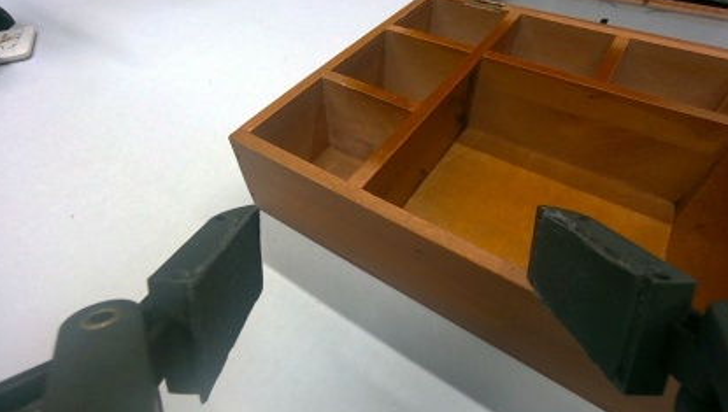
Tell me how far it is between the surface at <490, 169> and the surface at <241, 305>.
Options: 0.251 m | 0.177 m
0.177 m
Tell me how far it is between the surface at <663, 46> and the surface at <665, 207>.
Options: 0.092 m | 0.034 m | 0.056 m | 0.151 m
0.092 m
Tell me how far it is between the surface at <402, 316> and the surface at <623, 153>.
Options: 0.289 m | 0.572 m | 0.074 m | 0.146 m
0.146 m
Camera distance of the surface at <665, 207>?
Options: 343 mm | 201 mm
201 mm
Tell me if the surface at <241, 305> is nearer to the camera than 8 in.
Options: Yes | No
Yes
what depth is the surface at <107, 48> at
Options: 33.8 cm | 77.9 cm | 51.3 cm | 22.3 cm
33.8 cm
